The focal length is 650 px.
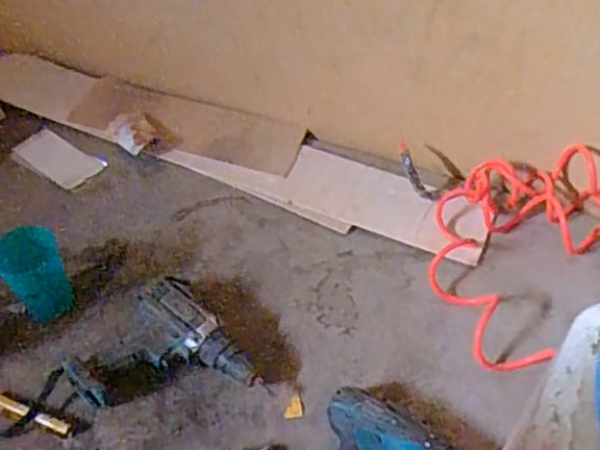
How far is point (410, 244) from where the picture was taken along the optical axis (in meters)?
0.948

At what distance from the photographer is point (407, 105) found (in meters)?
1.047

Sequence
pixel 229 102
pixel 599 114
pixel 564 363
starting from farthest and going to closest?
pixel 229 102
pixel 599 114
pixel 564 363

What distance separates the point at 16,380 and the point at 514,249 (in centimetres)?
68.6

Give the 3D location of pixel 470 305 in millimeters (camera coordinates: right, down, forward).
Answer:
(227, 107, 866)

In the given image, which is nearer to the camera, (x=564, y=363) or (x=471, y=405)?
(x=564, y=363)

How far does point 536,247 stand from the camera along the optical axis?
934 mm

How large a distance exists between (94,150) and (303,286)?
44.3 cm

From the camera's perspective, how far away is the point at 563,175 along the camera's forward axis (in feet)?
3.083

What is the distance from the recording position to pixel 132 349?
0.796 m

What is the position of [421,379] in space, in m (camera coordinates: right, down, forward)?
(0.152, 0.194, 0.814)

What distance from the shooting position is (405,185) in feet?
3.261

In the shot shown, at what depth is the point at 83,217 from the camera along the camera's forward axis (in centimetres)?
103.7

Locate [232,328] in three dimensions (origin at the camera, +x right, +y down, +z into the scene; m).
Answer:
(-0.087, 0.134, 0.837)

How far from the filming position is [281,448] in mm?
744

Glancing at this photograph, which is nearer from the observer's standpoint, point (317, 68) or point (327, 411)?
point (327, 411)

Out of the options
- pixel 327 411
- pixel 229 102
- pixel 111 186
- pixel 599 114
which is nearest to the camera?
pixel 327 411

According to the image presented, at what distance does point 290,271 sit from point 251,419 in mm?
225

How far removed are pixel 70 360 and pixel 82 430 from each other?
8.8 cm

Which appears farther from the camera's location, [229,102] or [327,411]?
[229,102]

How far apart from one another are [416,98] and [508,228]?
249 mm

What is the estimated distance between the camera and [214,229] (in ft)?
3.142

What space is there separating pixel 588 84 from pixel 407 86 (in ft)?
0.876
